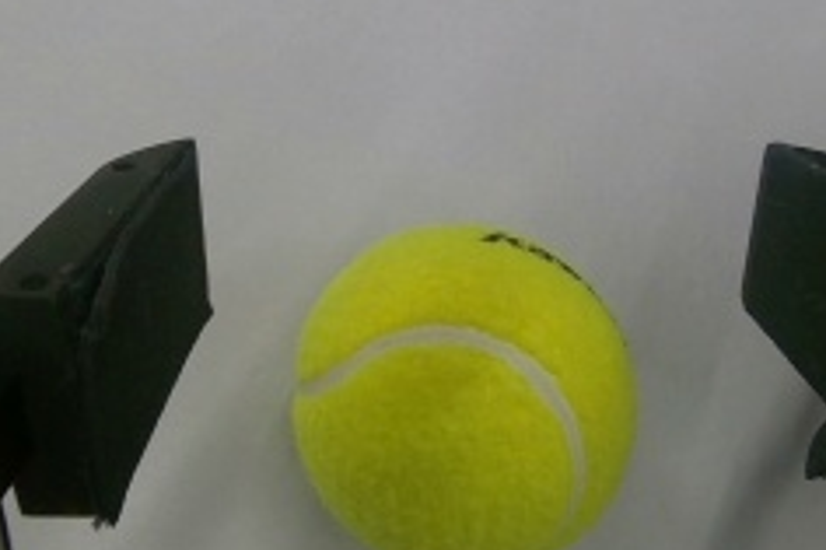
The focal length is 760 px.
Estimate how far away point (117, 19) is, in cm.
20.5
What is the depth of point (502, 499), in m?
0.125
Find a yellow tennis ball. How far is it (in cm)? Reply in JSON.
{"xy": [463, 401], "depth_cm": 12.4}
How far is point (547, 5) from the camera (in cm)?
24.6
